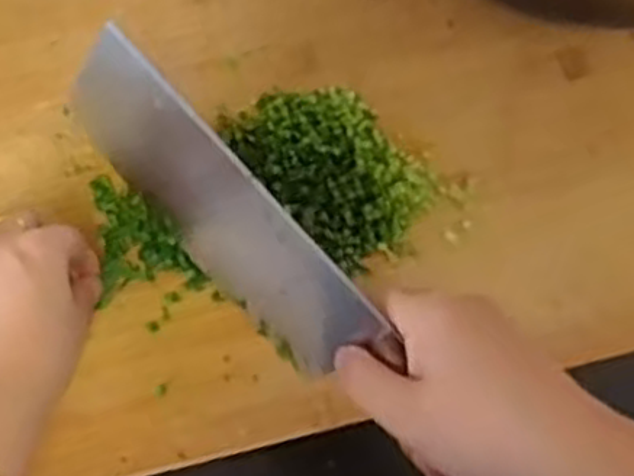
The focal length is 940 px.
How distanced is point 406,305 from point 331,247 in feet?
0.36

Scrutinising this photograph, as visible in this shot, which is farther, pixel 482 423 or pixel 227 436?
pixel 227 436

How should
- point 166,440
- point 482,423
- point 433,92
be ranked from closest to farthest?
1. point 482,423
2. point 166,440
3. point 433,92

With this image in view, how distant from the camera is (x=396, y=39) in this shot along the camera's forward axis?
55.6cm

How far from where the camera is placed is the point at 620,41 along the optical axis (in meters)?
0.59

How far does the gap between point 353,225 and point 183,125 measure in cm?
13.5

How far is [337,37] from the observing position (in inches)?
21.62

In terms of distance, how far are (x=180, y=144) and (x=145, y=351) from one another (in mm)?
123

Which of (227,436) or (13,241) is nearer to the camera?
(13,241)

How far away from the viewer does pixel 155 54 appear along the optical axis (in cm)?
52.0

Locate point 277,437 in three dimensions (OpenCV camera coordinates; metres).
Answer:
(-0.022, 0.098, 0.483)

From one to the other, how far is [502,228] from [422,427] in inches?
7.55

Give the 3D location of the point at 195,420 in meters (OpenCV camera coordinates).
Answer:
(-0.062, 0.091, 0.475)

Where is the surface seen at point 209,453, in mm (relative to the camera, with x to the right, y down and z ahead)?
(-54, 106, 472)

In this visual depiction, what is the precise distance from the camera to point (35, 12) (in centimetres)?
50.9

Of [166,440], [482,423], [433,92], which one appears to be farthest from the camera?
[433,92]

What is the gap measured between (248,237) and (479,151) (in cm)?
17.7

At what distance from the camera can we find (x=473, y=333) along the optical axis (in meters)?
0.39

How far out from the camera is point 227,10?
53.7 centimetres

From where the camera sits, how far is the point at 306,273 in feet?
1.37

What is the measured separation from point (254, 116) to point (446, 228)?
0.12 metres

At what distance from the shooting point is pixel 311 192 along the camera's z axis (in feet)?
1.65

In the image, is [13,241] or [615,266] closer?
[13,241]
